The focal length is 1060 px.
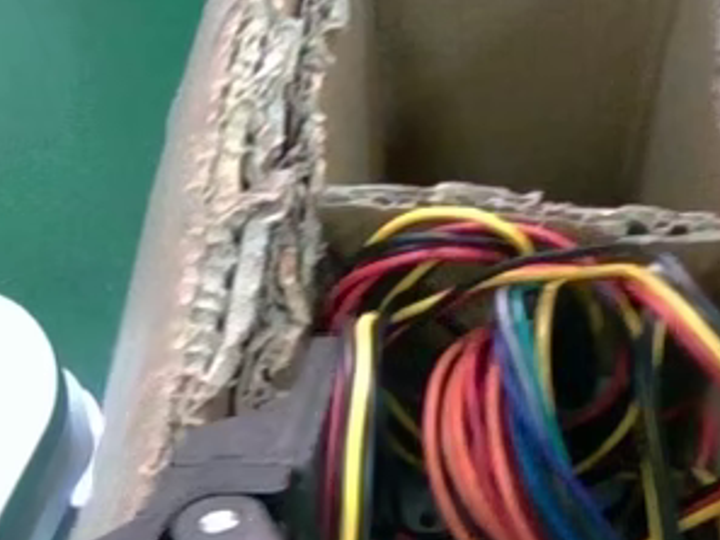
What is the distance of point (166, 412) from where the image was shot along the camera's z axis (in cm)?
15.2

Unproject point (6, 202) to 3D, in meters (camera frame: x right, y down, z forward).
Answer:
(-0.380, -0.071, 1.228)

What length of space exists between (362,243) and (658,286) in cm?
5.1

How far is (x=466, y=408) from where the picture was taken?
163mm

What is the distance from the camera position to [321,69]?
0.194 m

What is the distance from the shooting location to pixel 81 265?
1183 millimetres

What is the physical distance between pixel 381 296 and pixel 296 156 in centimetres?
2.8

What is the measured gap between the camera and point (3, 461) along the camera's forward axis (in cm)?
76.3

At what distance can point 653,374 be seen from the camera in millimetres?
165

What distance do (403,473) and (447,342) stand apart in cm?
2.4

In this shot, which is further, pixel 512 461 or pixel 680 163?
pixel 680 163

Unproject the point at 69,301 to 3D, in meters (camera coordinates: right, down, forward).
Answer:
(-0.299, 0.036, 1.163)

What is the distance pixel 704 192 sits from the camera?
0.207 meters

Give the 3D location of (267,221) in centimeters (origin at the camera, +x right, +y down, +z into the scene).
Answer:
(-1.4, -0.7, 17.1)

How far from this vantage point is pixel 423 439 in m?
0.166

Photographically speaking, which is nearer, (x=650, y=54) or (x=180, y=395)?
(x=180, y=395)

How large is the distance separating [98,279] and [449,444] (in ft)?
3.449

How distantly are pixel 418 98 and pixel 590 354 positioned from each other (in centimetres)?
12.8

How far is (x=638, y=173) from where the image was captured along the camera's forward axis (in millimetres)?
279

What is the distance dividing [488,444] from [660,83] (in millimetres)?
137
